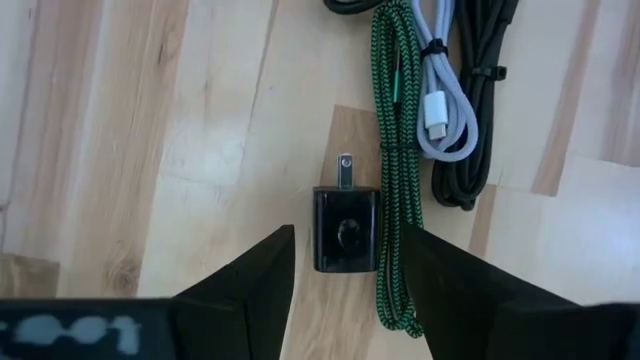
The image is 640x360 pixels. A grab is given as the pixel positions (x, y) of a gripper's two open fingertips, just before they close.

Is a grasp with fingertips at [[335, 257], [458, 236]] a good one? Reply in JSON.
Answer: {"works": false, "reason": "finger_hits_object"}

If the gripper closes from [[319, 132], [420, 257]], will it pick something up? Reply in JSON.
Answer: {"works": false, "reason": "slips"}

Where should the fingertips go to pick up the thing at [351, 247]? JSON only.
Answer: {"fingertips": [[292, 223], [392, 223]]}

